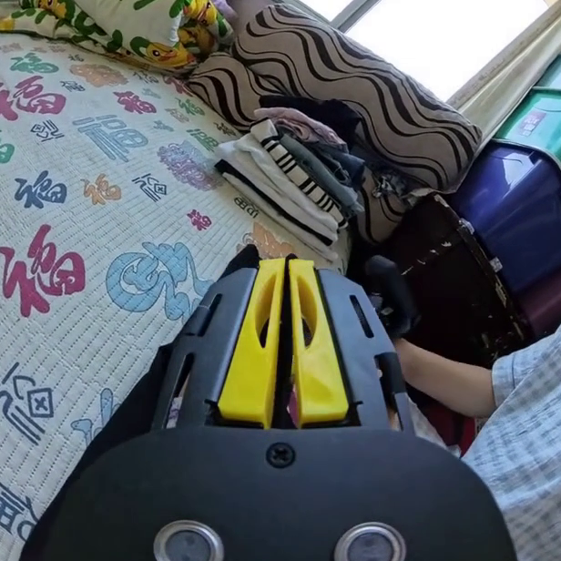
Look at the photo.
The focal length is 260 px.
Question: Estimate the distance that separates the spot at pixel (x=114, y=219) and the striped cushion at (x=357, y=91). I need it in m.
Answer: 0.932m.

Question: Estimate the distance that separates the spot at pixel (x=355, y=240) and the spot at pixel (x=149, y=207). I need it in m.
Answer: 0.845m.

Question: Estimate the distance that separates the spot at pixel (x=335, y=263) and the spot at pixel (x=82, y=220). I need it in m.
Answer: 0.684m.

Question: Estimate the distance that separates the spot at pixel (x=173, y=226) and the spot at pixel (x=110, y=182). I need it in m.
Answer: 0.152m.

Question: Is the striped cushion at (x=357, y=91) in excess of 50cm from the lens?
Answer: Yes.

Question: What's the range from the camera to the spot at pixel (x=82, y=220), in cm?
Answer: 32.7cm.

